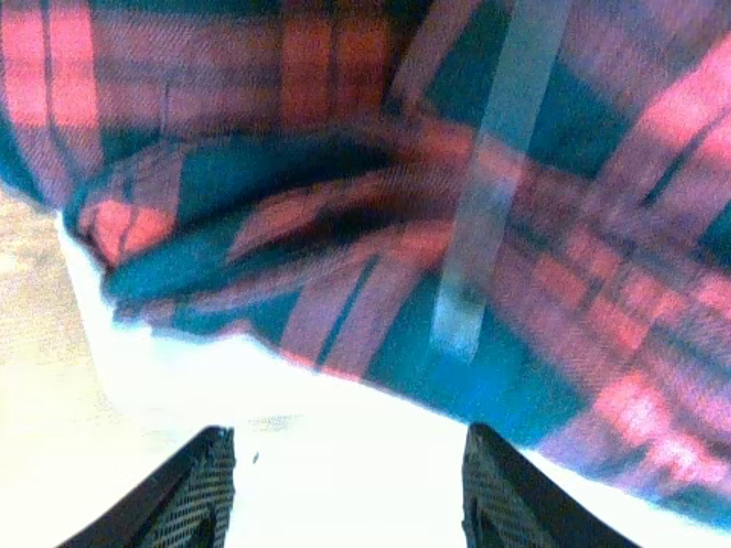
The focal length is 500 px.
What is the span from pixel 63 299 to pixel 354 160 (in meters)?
0.29

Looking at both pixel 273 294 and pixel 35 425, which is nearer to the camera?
pixel 273 294

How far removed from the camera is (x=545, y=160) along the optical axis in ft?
0.48

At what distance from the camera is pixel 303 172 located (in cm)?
14.2

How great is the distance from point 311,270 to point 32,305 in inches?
11.46

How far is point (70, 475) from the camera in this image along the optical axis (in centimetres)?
36.1

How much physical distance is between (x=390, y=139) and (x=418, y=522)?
296mm

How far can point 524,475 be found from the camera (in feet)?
0.23

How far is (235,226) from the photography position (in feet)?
0.47

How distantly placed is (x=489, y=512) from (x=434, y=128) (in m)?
0.10

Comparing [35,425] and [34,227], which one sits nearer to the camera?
[34,227]

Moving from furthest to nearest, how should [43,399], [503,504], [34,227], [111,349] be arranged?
[43,399]
[34,227]
[111,349]
[503,504]

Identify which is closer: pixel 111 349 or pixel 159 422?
pixel 111 349

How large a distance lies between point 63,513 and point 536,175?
0.42m

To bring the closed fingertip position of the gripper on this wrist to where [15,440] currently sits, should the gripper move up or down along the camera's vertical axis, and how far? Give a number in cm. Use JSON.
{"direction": "down", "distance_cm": 9.4}

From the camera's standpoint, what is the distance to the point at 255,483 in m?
0.35

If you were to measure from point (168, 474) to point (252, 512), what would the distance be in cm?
32.1

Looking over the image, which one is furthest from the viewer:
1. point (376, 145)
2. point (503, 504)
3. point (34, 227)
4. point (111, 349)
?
point (34, 227)

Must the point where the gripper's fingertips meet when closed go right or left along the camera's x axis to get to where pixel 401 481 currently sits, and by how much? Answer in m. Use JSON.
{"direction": "right", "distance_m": 0.031}

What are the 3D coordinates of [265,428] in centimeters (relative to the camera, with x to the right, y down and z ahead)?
(-6.9, 10.7, 33.8)

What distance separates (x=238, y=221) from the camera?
0.14 metres

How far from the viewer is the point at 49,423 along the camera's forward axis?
0.35 metres

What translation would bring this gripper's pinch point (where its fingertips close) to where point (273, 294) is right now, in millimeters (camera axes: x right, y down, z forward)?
(-22, -28, 55)

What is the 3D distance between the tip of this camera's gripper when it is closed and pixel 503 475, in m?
0.04

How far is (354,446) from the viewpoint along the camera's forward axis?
337 mm

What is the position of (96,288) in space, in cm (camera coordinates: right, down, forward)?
(-10.0, 0.5, 17.7)

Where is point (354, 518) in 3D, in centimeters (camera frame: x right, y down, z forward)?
(-0.8, 17.3, 34.9)
